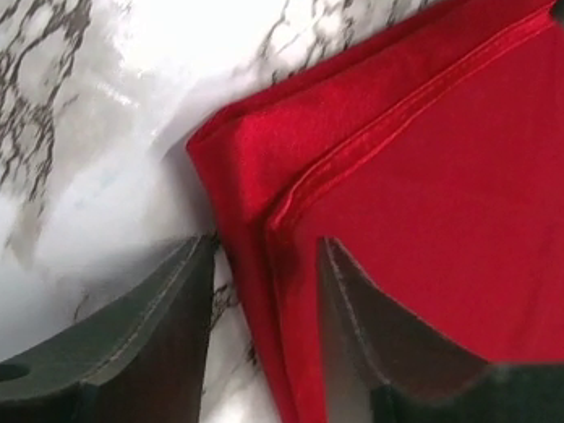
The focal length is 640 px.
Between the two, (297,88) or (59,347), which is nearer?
(59,347)

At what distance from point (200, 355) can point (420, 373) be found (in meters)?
0.062

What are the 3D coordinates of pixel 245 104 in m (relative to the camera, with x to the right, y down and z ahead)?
(-0.009, -0.025, 0.149)

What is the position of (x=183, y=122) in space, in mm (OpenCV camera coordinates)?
(-22, -20, 143)

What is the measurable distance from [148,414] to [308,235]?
0.091m

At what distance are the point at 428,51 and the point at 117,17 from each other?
91mm

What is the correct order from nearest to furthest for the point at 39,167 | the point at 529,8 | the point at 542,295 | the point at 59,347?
the point at 59,347 → the point at 39,167 → the point at 529,8 → the point at 542,295

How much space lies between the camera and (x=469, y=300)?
0.220 meters

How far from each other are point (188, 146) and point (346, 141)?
4.4 cm

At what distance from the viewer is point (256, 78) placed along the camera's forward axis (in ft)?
0.494

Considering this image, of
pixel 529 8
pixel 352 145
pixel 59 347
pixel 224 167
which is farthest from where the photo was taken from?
pixel 529 8

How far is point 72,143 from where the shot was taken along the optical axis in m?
0.129

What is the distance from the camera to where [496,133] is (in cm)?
20.6

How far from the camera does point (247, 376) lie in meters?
0.175

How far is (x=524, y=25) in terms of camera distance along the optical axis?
0.653 feet

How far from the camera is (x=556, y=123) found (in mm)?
225

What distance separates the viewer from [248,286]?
0.162m

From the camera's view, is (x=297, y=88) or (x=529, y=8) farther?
(x=529, y=8)

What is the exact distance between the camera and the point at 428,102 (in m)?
0.182

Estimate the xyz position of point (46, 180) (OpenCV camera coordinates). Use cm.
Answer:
(-4.8, -0.6, 12.8)

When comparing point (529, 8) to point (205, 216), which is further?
point (529, 8)

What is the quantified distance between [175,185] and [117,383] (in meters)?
0.080
